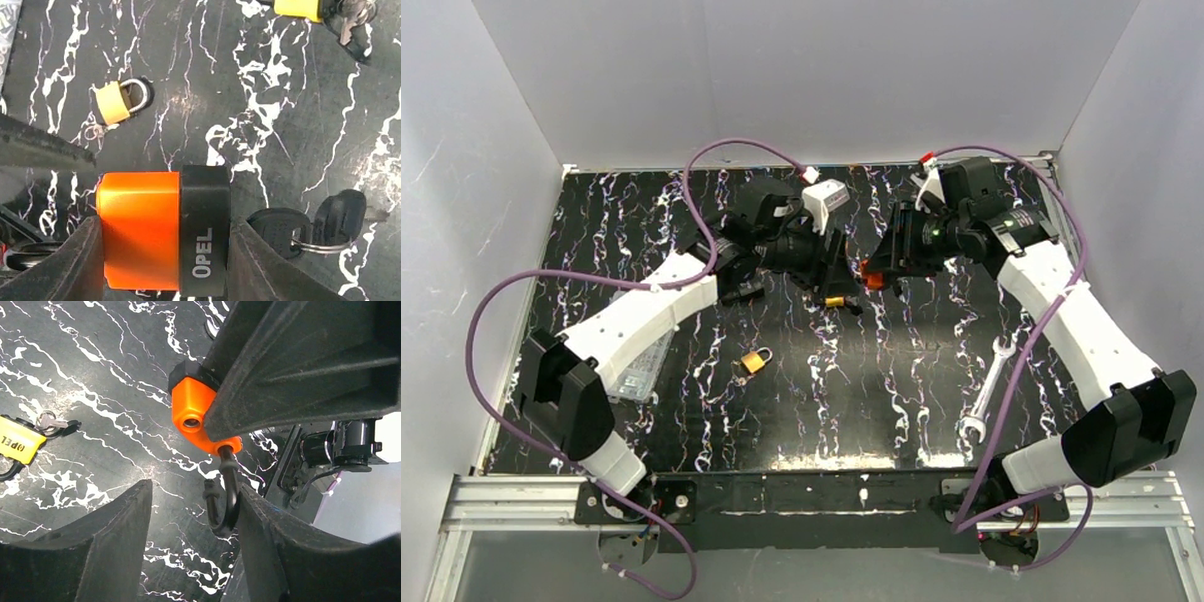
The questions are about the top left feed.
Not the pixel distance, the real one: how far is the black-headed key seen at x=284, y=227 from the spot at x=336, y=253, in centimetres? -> 4.5cm
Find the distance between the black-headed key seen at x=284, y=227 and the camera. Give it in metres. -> 0.374m
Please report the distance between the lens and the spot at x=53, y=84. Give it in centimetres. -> 48.8cm
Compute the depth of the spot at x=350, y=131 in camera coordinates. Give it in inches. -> 13.3in
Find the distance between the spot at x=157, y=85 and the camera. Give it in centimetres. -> 41.8cm
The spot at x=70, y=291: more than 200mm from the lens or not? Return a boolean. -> False
